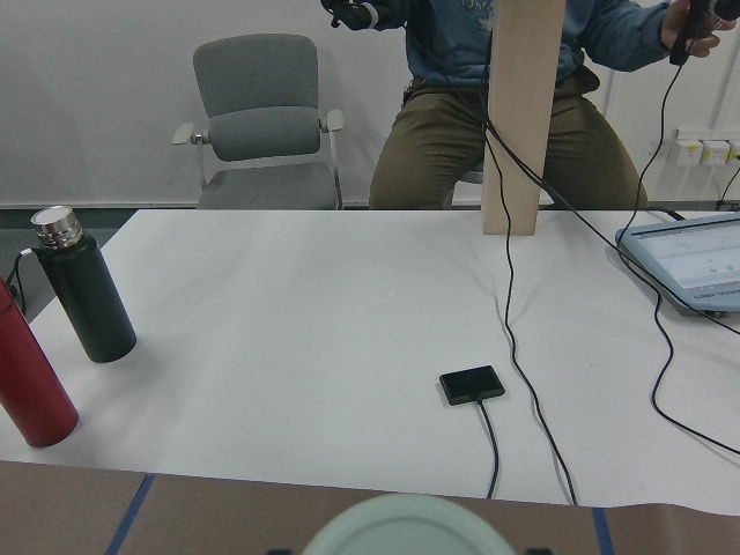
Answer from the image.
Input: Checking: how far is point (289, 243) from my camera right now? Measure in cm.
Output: 101.6 cm
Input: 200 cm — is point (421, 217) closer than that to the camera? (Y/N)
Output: Y
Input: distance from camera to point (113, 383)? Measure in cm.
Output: 74.4 cm
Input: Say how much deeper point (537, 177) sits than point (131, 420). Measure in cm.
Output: 23.2 cm
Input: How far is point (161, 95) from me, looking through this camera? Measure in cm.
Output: 222.8 cm
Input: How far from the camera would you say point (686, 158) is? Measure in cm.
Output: 213.4 cm
